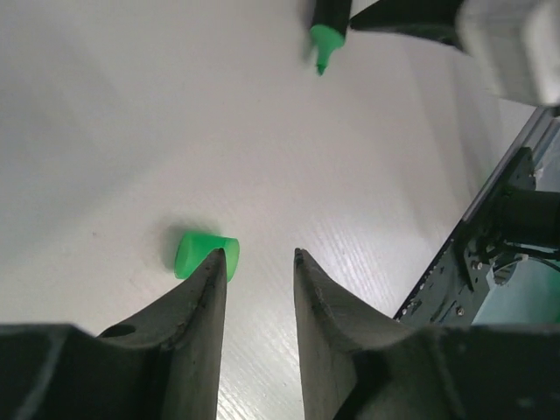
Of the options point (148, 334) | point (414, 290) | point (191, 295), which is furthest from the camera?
point (414, 290)

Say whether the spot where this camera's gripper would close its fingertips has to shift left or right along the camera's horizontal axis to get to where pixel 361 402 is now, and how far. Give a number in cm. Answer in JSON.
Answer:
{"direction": "right", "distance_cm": 2.0}

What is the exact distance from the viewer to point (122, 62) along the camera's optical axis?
173 millimetres

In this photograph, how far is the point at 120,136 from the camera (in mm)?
177

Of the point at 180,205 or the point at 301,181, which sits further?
the point at 301,181

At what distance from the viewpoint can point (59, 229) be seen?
6.46 inches

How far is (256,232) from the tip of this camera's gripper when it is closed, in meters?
0.09

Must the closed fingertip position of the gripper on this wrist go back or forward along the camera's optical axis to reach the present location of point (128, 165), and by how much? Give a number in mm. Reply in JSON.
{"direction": "forward", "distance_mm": 31}

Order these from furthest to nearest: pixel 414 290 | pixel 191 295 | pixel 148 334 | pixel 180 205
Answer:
pixel 414 290, pixel 180 205, pixel 191 295, pixel 148 334

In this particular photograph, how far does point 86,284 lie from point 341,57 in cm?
21.8

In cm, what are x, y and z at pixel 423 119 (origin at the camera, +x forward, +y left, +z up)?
(34.4, -12.9, 8.2)

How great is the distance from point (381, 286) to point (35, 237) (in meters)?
0.27

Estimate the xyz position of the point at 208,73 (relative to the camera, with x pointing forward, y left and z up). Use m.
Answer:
(0.203, 0.039, 0.074)

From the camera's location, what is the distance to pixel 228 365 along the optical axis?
0.23m

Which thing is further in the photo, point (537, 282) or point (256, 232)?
point (537, 282)

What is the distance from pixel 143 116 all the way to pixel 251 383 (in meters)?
0.18

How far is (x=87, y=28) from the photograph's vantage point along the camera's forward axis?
0.16 metres

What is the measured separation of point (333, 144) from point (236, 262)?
0.375 ft

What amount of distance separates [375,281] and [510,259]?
26.6 centimetres

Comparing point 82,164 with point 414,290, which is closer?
point 82,164

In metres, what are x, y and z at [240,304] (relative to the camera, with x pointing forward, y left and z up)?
(0.233, 0.025, -0.059)

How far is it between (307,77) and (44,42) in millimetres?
152

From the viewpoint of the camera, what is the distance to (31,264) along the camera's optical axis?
0.519 ft

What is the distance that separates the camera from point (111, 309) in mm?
183

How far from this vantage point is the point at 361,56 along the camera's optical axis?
0.921 ft

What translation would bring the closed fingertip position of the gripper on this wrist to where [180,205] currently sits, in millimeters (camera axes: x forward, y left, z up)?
(51, 46, 21)

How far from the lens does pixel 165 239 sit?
7.76 inches
